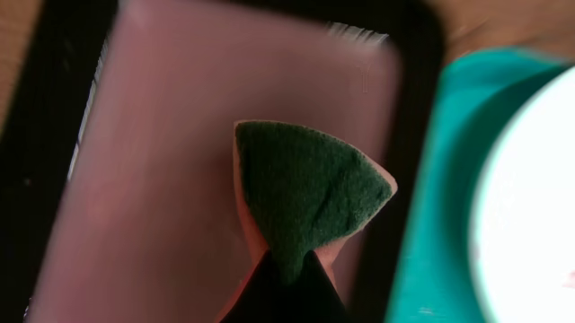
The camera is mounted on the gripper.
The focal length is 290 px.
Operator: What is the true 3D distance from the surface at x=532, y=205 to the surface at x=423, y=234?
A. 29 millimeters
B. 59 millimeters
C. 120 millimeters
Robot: B
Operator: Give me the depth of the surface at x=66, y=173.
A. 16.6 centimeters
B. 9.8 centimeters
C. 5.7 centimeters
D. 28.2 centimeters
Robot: A
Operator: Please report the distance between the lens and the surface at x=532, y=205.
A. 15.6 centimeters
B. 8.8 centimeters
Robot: A
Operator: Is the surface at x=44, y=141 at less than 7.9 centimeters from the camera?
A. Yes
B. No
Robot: B
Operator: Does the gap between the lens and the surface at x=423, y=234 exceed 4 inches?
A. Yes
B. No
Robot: A
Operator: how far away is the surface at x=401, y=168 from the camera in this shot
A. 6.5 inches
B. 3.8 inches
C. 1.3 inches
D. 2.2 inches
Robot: A
